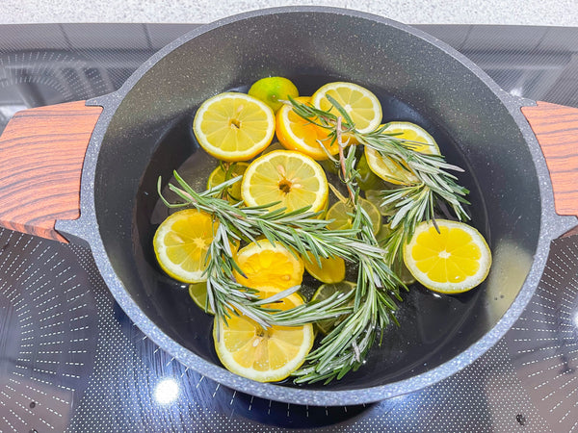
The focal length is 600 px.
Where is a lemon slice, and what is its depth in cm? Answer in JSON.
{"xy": [263, 343], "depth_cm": 37.6}
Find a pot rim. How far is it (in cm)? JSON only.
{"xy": [306, 394], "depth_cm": 33.2}
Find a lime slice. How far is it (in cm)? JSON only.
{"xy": [346, 216], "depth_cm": 42.2}
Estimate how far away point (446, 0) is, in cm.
59.3
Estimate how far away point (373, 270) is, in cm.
37.6
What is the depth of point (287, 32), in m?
0.456
